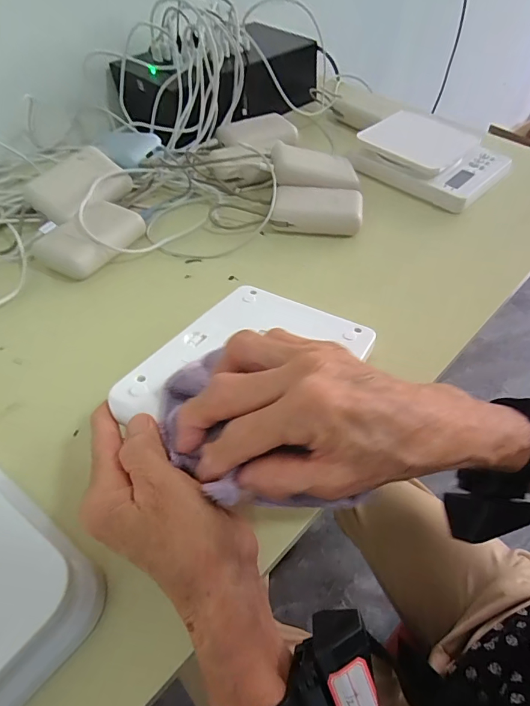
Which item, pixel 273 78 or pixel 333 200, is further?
pixel 273 78

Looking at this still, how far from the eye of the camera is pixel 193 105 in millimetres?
575

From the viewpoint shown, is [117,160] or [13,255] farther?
[117,160]

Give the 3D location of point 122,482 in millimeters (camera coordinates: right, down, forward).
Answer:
(-76, 73, 220)

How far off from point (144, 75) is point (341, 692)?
71.1 cm

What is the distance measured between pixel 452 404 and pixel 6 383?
354 mm

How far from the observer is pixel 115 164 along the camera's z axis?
1.706 ft

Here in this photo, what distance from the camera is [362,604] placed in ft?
2.64

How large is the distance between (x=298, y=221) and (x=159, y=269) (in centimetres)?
15.8

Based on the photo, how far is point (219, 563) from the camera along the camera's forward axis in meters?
0.19

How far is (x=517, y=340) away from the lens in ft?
4.25

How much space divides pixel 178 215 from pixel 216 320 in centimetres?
23.1

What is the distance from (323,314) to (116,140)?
1.259 feet

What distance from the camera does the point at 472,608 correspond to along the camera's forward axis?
376 mm

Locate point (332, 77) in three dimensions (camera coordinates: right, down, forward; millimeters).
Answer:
(131, -488, 769)

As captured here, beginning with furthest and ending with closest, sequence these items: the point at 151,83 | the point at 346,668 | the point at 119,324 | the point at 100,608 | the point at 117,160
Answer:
the point at 151,83
the point at 117,160
the point at 119,324
the point at 100,608
the point at 346,668

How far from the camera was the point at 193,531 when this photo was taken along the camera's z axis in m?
0.19

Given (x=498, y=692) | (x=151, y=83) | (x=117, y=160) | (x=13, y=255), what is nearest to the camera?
(x=498, y=692)

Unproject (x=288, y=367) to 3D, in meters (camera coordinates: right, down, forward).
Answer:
(0.013, 0.008, 0.201)

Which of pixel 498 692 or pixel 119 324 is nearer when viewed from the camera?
pixel 498 692

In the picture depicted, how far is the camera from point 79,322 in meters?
0.40

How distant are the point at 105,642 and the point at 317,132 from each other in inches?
26.74

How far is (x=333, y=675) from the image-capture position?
18.9cm
